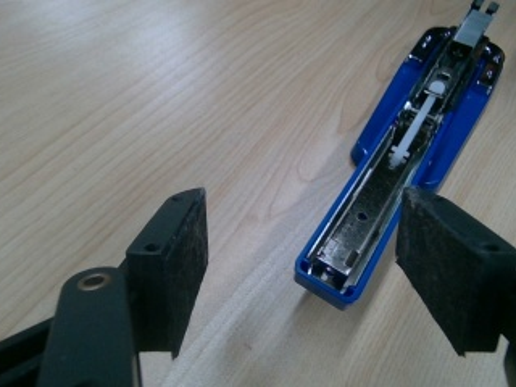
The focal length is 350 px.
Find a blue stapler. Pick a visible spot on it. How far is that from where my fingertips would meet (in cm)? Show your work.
Where the fingertips would meet: at (296, 216), depth ≈ 11.4 cm
Blue stapler: at (436, 99), depth ≈ 18.0 cm
Forward = object depth - fingertip depth = 18.0 - 11.4 = 6.6 cm
Right of the fingertips ≈ 7.8 cm
Down from the fingertips ≈ -5.6 cm
Total distance = √(forward² + right² + down²) = √(6.6² + 7.8² + (-5.6)²) = 11.7 cm
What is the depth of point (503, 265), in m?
0.067
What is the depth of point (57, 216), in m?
0.177
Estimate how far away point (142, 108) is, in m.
0.219
